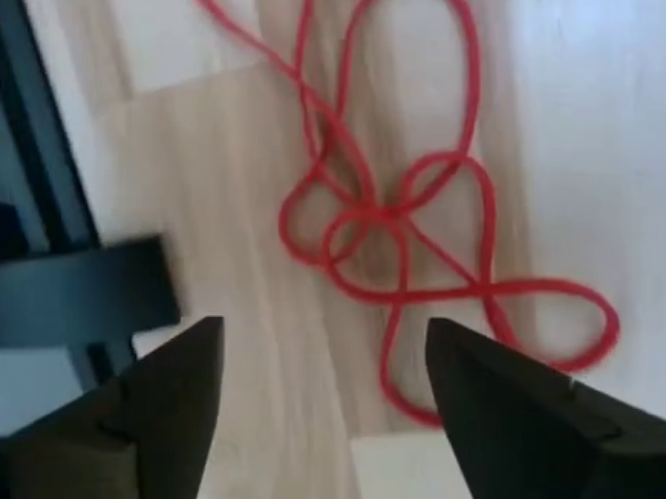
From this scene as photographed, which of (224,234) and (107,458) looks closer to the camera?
(107,458)

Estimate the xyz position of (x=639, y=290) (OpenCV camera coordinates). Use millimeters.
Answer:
(70, 9, 123)

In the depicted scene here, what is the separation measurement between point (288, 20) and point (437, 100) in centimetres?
3.7

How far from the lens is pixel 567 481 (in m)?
0.07

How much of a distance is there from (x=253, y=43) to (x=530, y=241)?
0.08m

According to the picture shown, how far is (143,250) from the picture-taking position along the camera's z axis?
0.401ft

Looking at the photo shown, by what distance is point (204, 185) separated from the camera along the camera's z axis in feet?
0.40

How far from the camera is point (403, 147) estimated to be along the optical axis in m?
0.12

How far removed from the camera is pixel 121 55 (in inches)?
4.44

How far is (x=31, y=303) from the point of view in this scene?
123 mm

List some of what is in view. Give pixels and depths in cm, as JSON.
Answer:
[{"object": "black frame rail", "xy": [49, 173], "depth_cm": 11.9}]

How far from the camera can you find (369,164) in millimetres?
117

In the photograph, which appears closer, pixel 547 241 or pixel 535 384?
pixel 535 384

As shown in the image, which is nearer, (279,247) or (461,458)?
(461,458)

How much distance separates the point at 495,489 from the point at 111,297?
0.10m

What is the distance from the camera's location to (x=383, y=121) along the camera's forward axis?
115mm

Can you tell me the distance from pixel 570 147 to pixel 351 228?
0.05 m

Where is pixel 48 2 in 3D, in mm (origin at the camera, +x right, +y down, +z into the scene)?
(-67, -59, 110)
